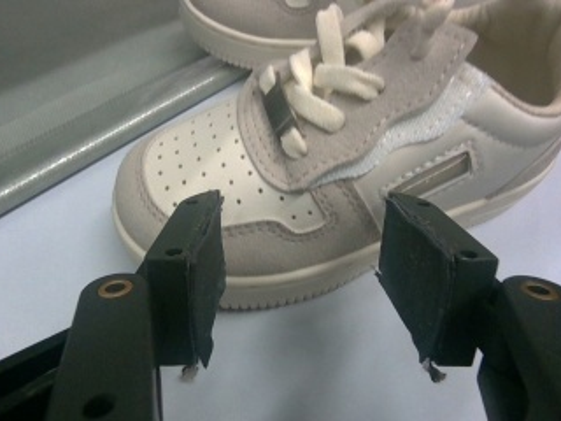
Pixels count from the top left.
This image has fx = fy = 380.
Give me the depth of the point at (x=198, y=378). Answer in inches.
4.4in.
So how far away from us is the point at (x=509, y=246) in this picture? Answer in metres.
0.143m.
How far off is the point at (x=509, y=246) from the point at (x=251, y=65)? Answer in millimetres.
137mm.
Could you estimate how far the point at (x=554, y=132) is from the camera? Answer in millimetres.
112mm.
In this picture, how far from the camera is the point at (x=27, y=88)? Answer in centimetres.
18.9cm.
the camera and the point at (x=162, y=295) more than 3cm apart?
Yes.
